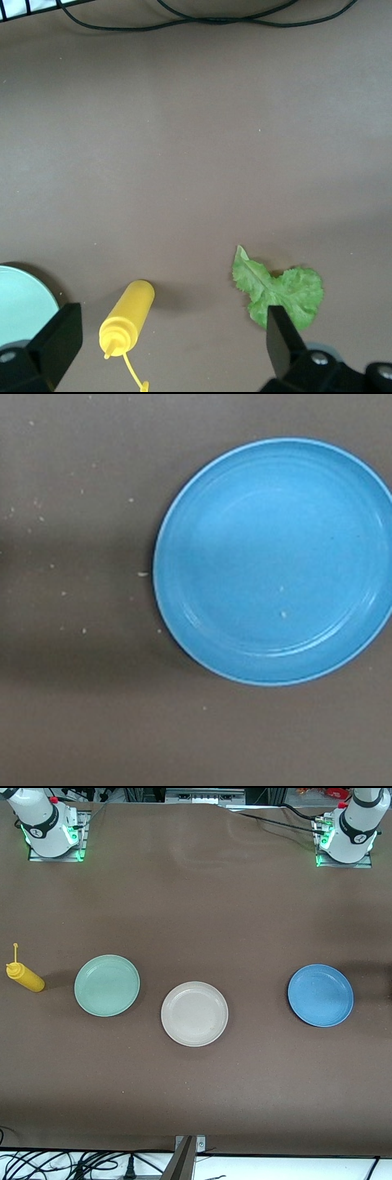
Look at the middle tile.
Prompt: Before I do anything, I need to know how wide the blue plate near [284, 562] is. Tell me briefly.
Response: 20.0 centimeters wide.

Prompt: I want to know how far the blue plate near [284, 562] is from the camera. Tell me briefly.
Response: About 51.0 centimeters from the camera.

